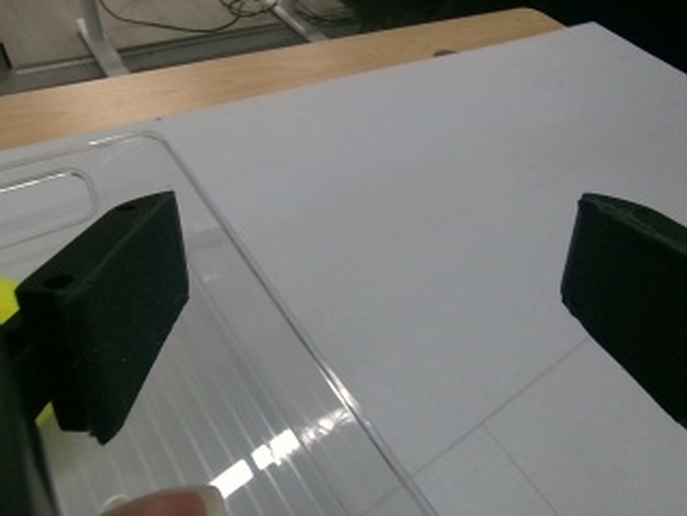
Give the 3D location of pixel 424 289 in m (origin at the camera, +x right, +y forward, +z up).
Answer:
(0.048, 0.280, -0.019)

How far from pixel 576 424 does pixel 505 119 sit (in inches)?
11.27

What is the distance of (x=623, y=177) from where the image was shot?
39.7 cm

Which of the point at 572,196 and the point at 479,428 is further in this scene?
the point at 572,196

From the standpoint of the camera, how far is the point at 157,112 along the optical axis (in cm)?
38.6

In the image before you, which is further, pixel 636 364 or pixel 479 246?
pixel 479 246

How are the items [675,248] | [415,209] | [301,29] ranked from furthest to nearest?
[301,29]
[415,209]
[675,248]

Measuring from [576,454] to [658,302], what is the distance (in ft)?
0.615

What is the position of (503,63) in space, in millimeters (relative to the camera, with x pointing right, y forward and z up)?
(173, 502, 211)

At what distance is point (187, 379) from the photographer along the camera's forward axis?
220mm

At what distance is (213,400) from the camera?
215 millimetres

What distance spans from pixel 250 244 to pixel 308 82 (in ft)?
0.779

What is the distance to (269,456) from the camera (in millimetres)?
202

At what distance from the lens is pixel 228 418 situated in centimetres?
21.1

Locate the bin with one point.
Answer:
(247, 271)

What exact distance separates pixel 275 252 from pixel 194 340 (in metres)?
0.073

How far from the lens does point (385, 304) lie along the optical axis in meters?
0.268

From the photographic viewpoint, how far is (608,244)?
87 mm
